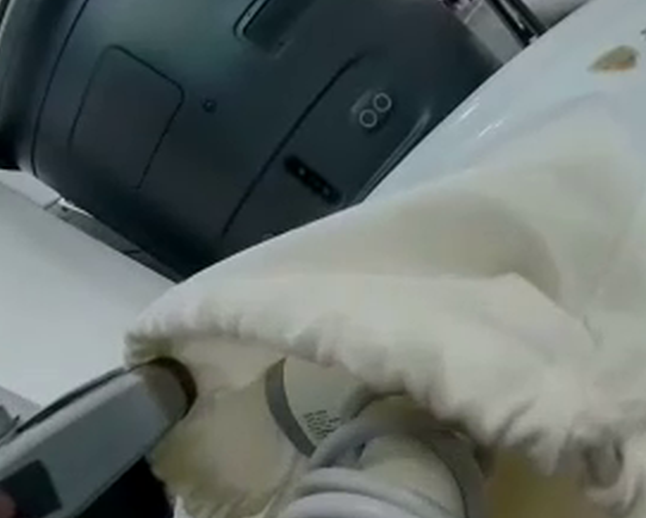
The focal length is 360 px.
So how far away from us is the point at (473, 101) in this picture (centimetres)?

31.7

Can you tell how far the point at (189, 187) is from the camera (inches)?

20.2

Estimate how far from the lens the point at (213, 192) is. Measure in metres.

0.515

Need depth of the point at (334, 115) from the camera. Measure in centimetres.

46.3

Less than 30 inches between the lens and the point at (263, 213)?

Yes.

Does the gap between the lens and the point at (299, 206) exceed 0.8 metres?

No.

